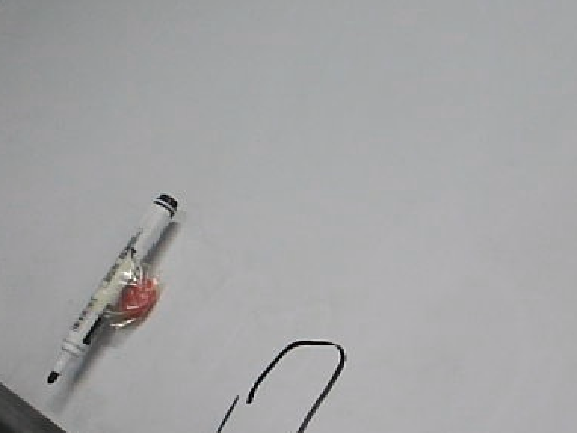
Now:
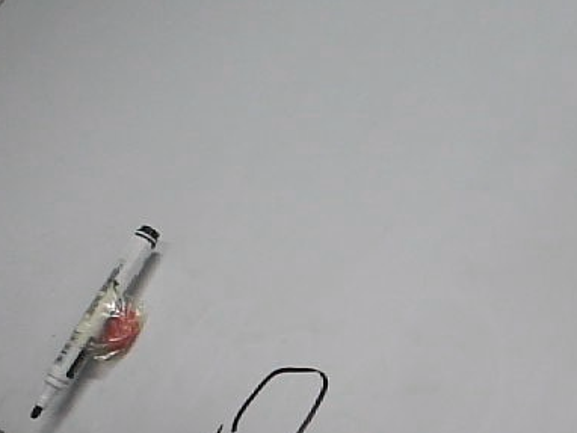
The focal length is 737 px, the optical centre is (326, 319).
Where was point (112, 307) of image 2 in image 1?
[130, 275]
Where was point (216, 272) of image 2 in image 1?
[235, 243]
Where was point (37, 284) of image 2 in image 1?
[54, 250]
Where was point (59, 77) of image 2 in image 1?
[80, 42]
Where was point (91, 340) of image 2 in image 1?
[108, 307]
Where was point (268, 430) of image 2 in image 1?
[284, 403]
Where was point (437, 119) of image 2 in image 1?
[464, 93]
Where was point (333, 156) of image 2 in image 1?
[356, 128]
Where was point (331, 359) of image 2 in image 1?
[348, 334]
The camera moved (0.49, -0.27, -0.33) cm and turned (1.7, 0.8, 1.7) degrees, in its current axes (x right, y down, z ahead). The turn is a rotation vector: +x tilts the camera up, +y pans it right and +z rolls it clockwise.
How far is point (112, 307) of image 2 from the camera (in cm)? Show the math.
In image 1: (130, 275)
Lens distortion: small
Corrected for the turn = (130, 275) rotated by (-1.7, -0.8, -1.7) degrees = (118, 303)
Shift in x = 118 - 112 = 6 px, too small to triangulate
Depth by eye ~ 46.1 cm
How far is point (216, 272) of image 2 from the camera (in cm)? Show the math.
In image 1: (235, 243)
Lens distortion: small
Corrected for the turn = (235, 243) rotated by (-1.7, -0.8, -1.7) degrees = (223, 268)
Shift in x = 223 - 216 = 7 px, too small to triangulate
Depth by eye ~ 46.1 cm
